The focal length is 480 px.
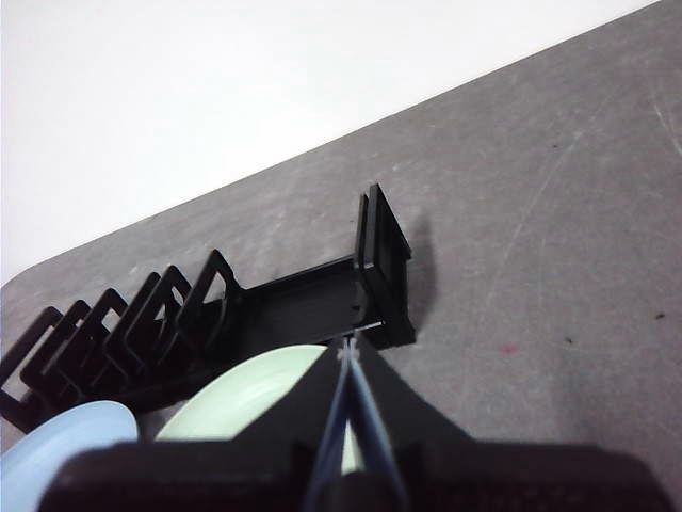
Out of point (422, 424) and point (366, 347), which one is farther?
point (366, 347)

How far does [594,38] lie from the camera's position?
64.9cm

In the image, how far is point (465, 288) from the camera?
38.1 cm

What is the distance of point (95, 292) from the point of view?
0.722m

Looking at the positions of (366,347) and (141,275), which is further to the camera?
(141,275)

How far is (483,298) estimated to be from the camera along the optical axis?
36.3cm

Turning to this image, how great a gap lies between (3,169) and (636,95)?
3.262ft

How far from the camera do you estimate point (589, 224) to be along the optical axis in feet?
1.228

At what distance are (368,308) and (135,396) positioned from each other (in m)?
0.228

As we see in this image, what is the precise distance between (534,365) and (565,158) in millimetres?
244

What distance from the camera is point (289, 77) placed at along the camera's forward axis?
75.4 cm

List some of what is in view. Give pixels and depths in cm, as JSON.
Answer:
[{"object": "plate rack", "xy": [384, 272], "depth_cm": 34.7}, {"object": "green plate", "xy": [261, 396], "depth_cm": 34.6}]

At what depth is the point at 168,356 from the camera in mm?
436

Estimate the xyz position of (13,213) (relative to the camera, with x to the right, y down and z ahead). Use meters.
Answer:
(-0.645, -0.078, 0.925)

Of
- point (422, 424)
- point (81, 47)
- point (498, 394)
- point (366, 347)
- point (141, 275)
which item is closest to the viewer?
point (422, 424)

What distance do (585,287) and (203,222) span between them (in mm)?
584

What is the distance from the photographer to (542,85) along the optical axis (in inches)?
23.85

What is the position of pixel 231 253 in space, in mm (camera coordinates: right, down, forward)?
(-153, -2, 623)
